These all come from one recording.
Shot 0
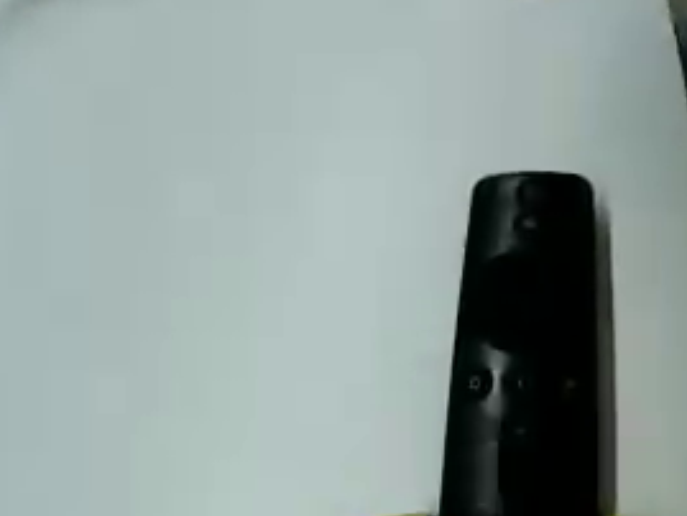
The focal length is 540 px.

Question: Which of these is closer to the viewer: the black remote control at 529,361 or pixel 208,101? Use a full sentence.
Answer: When the black remote control at 529,361 and pixel 208,101 are compared by distance to the camera, the closer is the black remote control at 529,361.

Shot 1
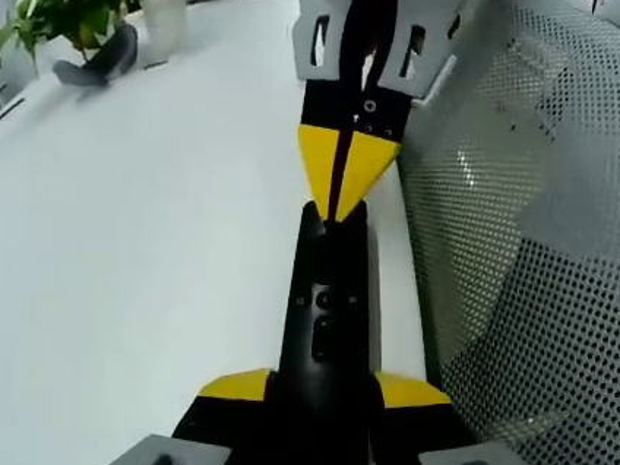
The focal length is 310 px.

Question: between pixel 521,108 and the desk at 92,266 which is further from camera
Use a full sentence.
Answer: Out of pixel 521,108 and the desk at 92,266, the one further from the camera is the desk at 92,266.

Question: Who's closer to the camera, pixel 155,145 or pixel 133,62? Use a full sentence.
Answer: Comparing pixel 155,145 with pixel 133,62, the nearer to the camera is pixel 155,145.

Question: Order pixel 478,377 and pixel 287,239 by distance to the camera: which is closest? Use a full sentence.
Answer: Comparing pixel 478,377 with pixel 287,239, the nearer to the camera is pixel 478,377.

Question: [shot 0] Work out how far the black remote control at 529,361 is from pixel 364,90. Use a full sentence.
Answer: The segment joining the black remote control at 529,361 and pixel 364,90 has a length of 0.143 metres.

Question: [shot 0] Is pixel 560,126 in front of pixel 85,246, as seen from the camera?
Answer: yes

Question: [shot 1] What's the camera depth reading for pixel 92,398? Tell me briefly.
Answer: The distance between the lens and pixel 92,398 is 0.115 metres.

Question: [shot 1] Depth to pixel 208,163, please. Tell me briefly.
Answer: The camera sees pixel 208,163 at a depth of 0.232 metres.

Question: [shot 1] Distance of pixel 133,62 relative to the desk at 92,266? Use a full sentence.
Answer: Between the desk at 92,266 and pixel 133,62, the distance is 0.457 metres.

